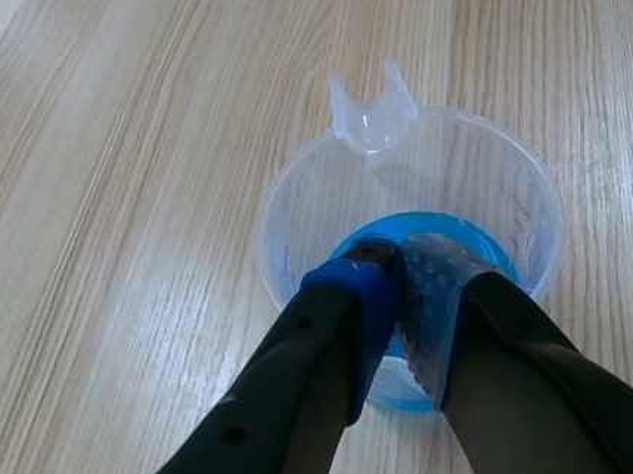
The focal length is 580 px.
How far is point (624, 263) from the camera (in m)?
0.25
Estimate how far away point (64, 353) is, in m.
0.27
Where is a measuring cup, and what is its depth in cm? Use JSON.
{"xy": [391, 157], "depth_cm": 20.1}
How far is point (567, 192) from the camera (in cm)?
27.0
